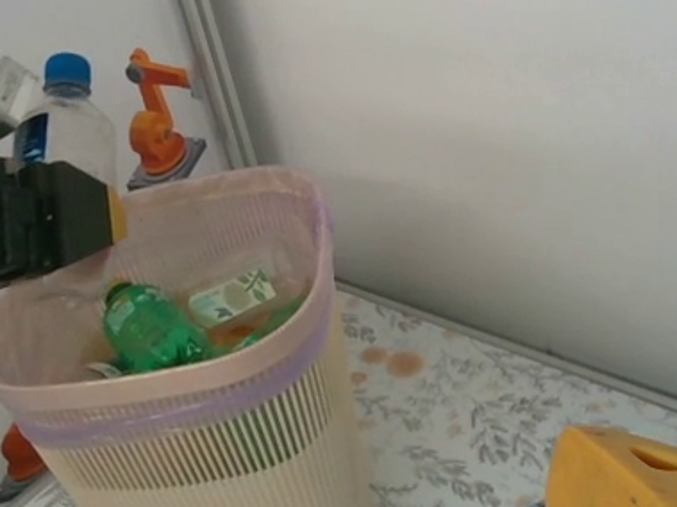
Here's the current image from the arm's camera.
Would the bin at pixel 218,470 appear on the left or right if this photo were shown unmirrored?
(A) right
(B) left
(B) left

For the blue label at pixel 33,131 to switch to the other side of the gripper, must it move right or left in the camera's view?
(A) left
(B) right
(B) right

